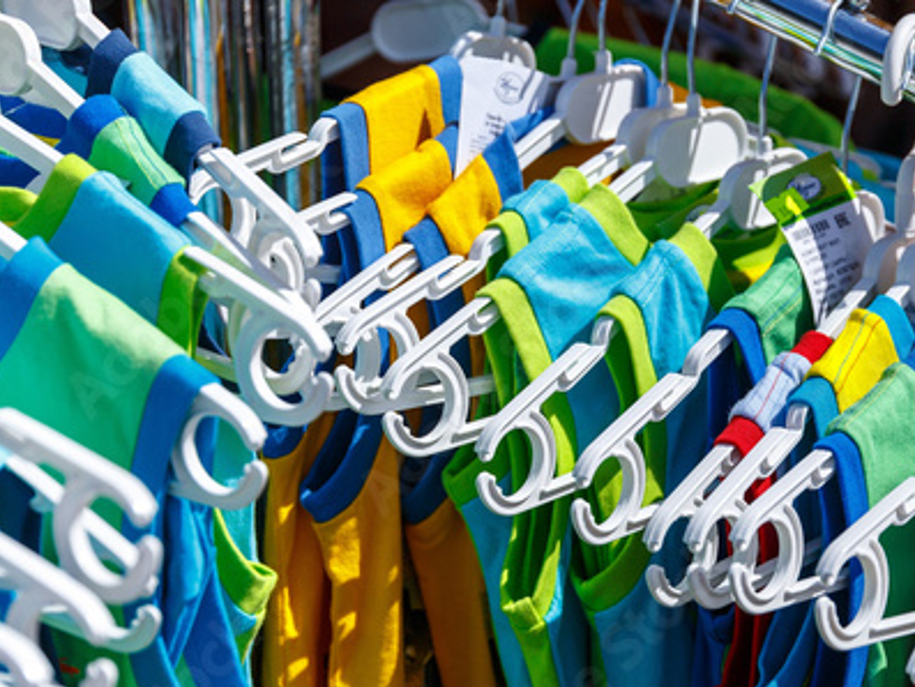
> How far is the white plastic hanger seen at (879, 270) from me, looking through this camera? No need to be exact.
Roughly 783 millimeters.
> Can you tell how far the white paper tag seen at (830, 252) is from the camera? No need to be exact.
Roughly 785 millimeters.
